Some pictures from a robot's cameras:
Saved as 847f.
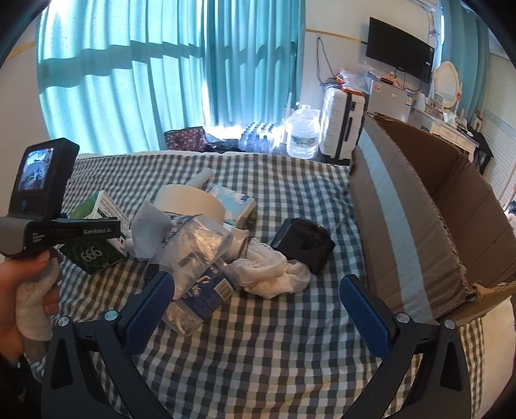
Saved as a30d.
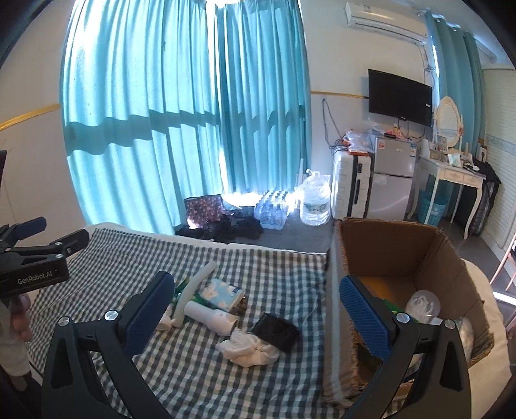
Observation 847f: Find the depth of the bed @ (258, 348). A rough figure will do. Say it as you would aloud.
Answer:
one hundred seventy-four millimetres
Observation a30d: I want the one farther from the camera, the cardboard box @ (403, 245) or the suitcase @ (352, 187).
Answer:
the suitcase
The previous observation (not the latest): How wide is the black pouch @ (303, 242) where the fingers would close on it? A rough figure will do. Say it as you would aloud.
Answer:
fifty millimetres
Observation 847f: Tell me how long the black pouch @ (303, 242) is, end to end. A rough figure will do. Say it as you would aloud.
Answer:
seventy millimetres
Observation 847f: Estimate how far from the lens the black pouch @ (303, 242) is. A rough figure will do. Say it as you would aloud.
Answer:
two hundred thirty-two millimetres
